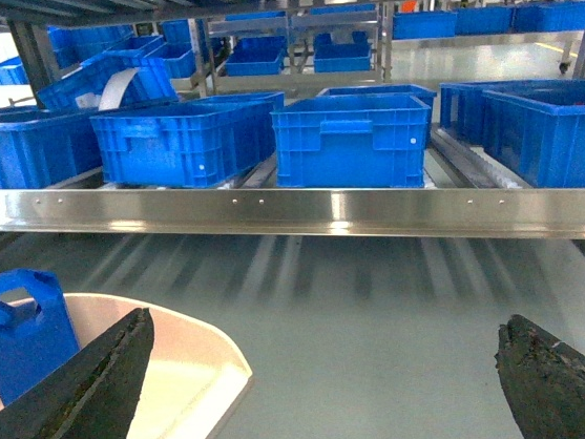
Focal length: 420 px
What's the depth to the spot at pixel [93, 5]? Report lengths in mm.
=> 1452 mm
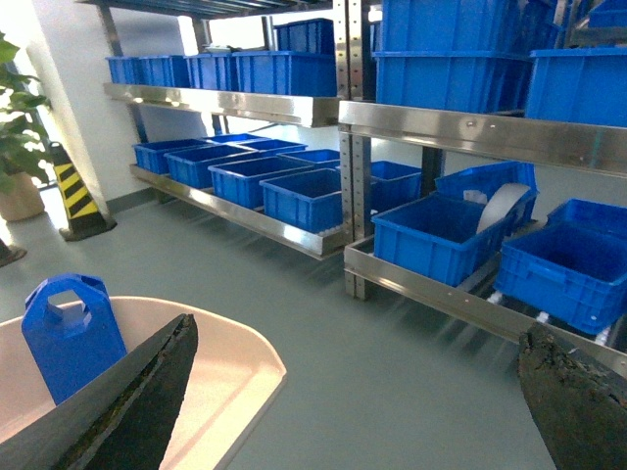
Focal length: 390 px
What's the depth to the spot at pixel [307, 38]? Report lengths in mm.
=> 1955 mm
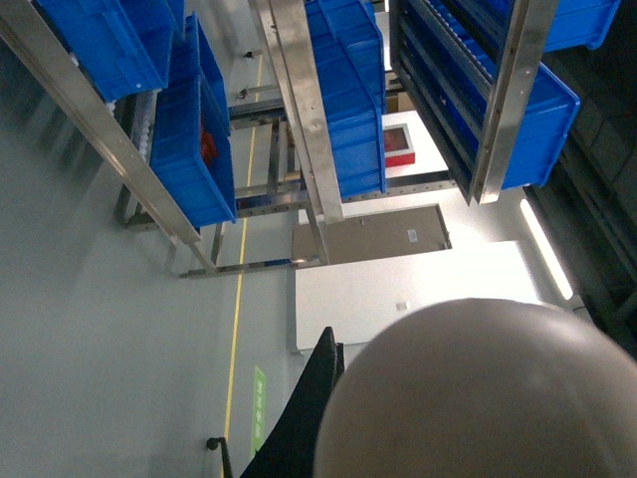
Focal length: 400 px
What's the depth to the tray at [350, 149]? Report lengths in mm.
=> 1192 mm
